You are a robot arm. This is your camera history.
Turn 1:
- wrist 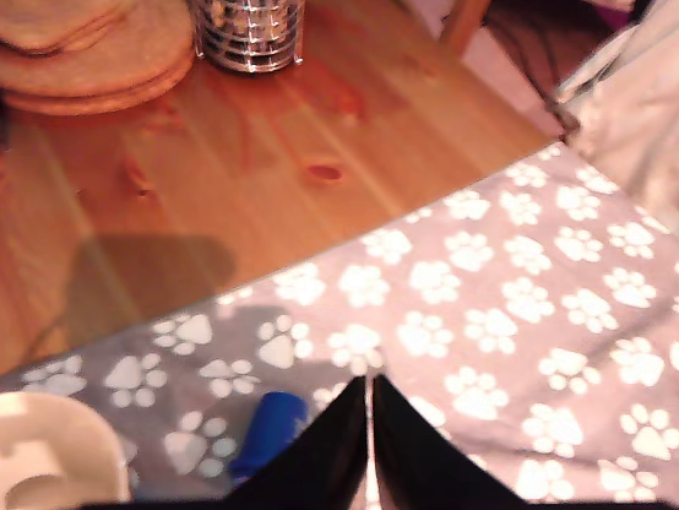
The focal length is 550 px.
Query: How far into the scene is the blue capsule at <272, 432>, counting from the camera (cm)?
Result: 25.4 cm
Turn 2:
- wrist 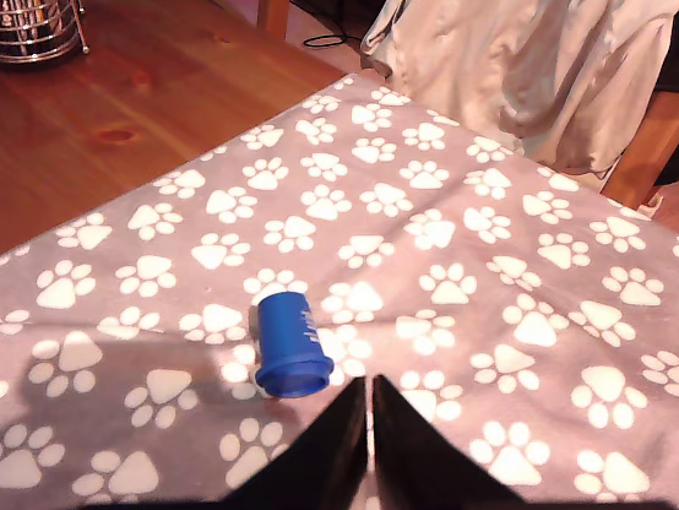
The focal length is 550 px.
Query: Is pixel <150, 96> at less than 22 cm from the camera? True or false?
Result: false
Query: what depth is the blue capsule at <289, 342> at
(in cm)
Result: 24.3 cm
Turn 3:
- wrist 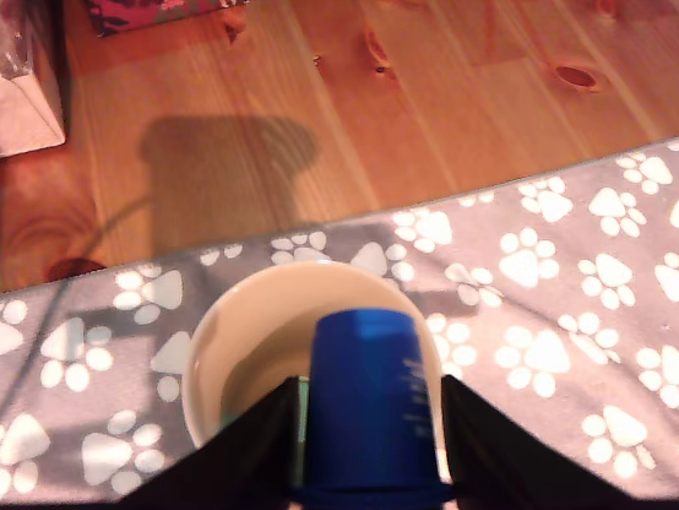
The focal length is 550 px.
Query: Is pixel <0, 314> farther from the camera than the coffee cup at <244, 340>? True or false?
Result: true
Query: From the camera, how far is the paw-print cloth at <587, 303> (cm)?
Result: 28.2 cm
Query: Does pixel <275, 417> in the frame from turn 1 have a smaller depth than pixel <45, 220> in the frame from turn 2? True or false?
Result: true
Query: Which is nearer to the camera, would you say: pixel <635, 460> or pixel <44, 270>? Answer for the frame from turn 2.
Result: pixel <635, 460>
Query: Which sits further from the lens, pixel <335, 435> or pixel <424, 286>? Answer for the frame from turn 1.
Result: pixel <424, 286>
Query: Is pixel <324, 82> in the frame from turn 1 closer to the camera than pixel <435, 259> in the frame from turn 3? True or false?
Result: false
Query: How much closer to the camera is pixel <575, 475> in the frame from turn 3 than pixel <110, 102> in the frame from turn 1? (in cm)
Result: 33.7 cm
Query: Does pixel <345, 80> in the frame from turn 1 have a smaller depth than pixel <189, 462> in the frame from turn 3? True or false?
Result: false
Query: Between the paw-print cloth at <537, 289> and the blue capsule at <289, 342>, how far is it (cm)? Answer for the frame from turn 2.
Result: 15.6 cm
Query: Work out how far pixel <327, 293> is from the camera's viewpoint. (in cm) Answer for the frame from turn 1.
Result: 34.3 cm
